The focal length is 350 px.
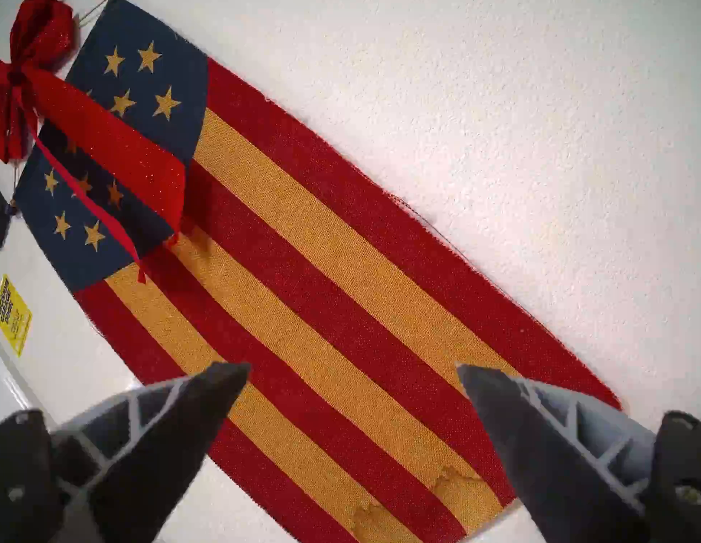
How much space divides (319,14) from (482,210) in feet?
0.803

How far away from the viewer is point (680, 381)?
0.878 ft

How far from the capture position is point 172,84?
1.172ft

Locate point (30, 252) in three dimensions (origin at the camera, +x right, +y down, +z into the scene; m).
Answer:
(-0.481, -0.030, 0.457)

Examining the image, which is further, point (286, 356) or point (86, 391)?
point (86, 391)

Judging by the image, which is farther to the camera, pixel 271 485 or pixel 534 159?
pixel 271 485

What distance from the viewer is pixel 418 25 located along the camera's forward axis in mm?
297

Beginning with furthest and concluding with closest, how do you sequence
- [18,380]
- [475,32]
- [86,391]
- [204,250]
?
[18,380]
[86,391]
[204,250]
[475,32]

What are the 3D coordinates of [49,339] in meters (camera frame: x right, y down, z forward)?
(-0.452, 0.101, 0.465)

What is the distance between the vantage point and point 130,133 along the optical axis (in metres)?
0.350

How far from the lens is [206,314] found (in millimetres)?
370

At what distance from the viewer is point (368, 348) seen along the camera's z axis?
0.331m

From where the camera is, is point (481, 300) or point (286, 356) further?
point (286, 356)

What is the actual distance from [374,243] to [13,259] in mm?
577

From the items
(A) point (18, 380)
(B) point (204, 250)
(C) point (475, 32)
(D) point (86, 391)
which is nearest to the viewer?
(C) point (475, 32)

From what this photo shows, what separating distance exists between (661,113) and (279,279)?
0.378 meters

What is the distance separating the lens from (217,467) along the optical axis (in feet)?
1.309

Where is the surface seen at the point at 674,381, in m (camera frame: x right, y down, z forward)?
(0.297, 0.100, 0.270)

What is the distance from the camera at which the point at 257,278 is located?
0.349 metres

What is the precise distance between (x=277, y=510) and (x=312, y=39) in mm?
490

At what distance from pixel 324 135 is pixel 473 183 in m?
0.144

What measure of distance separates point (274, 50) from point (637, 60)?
13.25 inches

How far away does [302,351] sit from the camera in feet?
1.139
